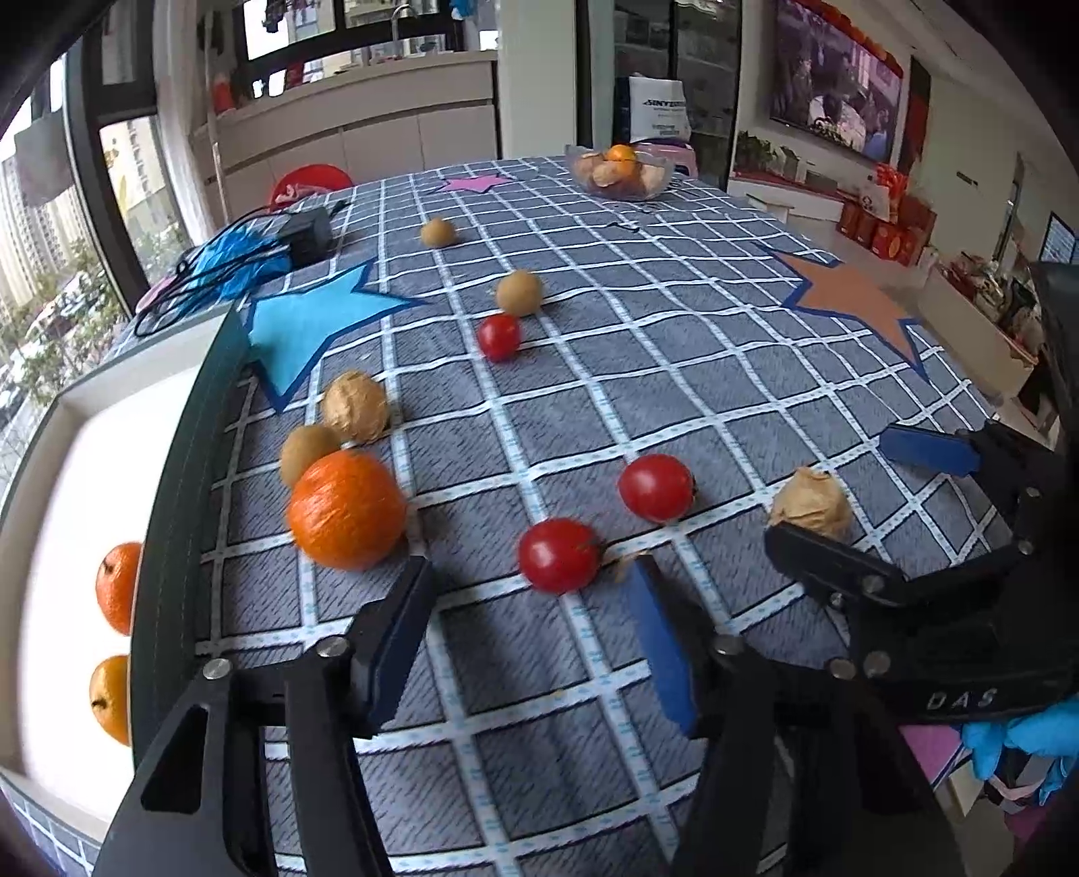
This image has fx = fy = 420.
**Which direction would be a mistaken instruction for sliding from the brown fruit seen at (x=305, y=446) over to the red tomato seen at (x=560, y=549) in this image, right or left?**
left

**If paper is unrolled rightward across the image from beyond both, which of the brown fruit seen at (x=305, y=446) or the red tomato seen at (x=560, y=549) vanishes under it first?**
the brown fruit

